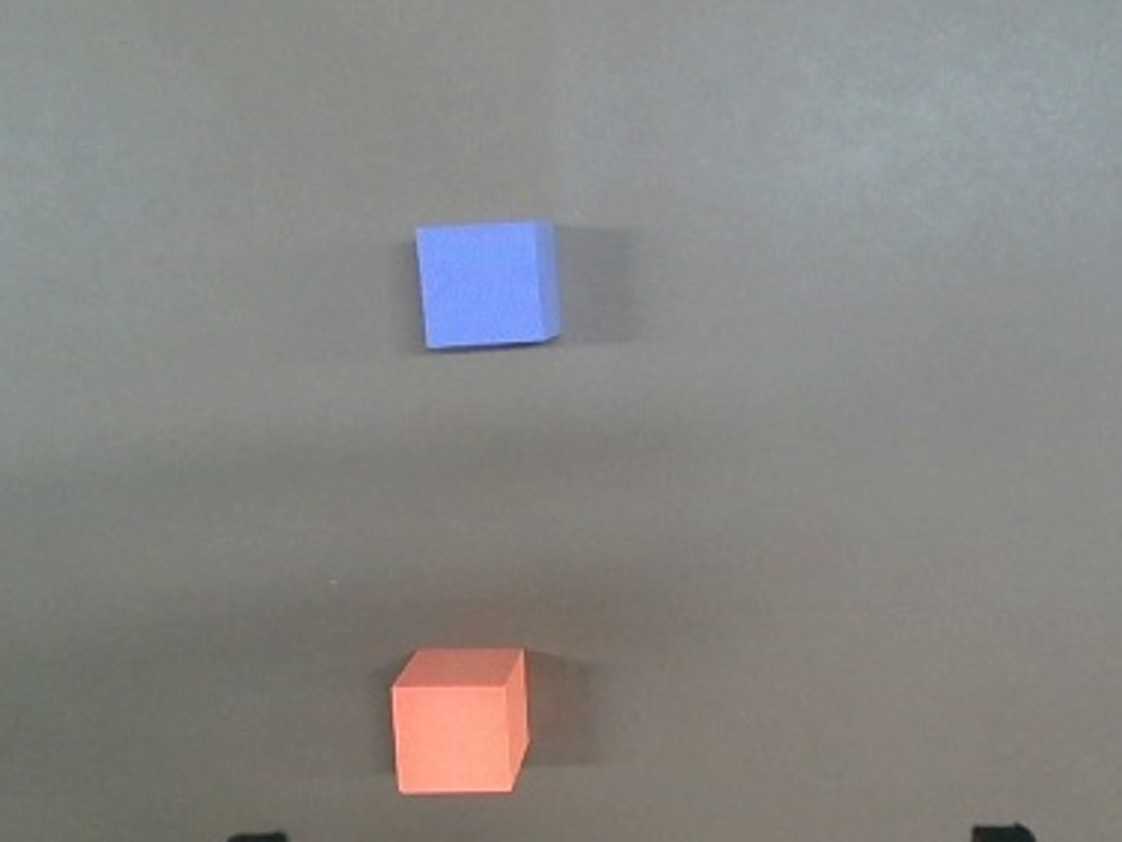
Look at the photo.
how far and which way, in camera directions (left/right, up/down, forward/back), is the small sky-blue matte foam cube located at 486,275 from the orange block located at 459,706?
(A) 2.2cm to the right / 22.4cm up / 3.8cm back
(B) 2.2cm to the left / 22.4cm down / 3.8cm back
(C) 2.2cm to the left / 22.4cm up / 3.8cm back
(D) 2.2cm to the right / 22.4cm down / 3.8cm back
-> A
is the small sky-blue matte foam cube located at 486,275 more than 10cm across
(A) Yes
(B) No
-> B
